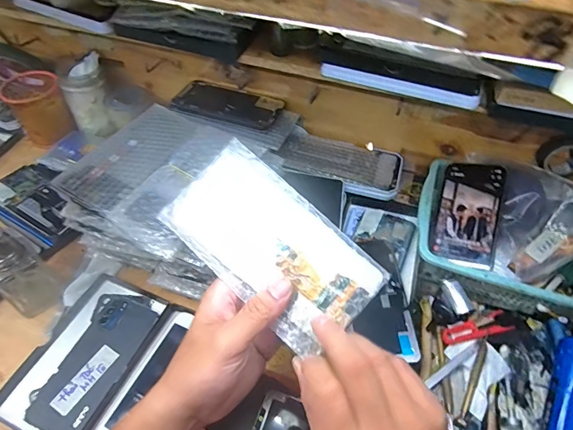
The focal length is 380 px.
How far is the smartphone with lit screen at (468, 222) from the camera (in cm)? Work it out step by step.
Endpoints: (474, 163), (459, 264)
Actual span ≈ 13.1 cm
Span in pixels = √((474 - 459)² + (264 - 163)²) = 102 px
Distance from the camera = focal length × actual span / span in pixels = 380 × 13.1 / 102 = 48.8 cm
